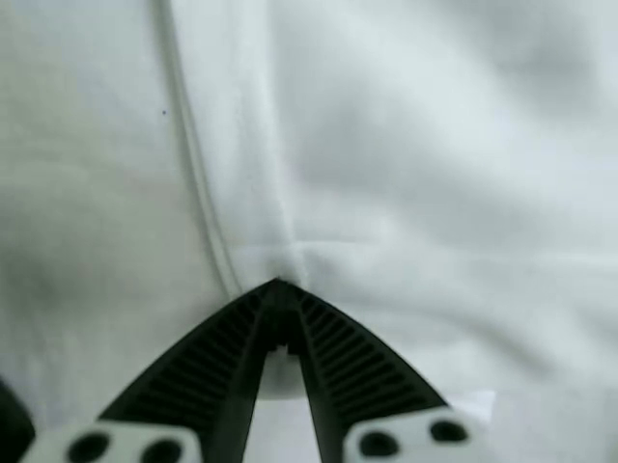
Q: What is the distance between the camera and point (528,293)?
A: ~13.5 cm
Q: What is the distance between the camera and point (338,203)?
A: ~12.1 cm
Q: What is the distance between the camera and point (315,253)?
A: ~12.3 cm
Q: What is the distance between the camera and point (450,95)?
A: ~11.5 cm
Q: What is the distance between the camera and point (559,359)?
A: ~14.0 cm
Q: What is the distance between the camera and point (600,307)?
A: ~14.0 cm
